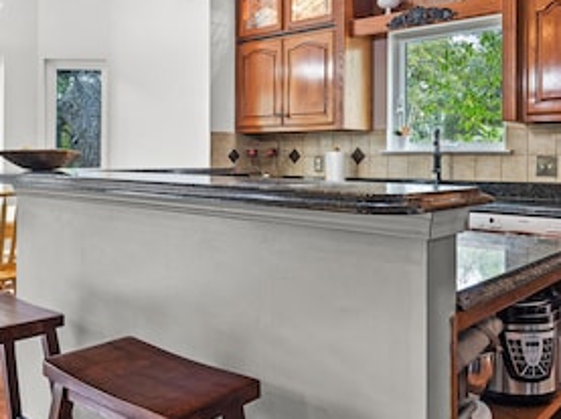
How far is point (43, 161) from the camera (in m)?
2.051
